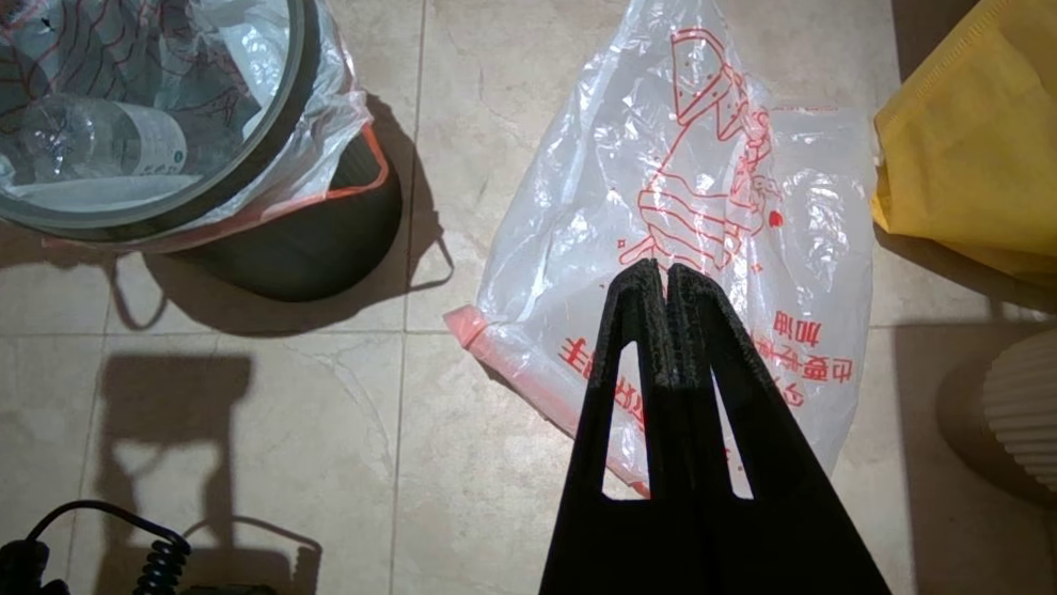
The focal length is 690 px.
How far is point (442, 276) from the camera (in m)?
0.690
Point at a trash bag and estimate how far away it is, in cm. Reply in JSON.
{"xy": [705, 178], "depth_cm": 62.9}
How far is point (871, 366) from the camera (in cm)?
66.5
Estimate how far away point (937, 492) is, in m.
0.647
